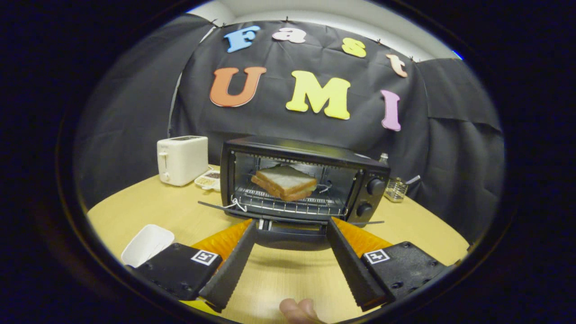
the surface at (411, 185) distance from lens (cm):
78
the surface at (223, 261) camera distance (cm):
6
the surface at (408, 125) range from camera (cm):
72
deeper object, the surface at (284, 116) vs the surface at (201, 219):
surface at (284, 116)
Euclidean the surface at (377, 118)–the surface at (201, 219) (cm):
94
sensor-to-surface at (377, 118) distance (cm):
70
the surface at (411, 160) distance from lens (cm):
75
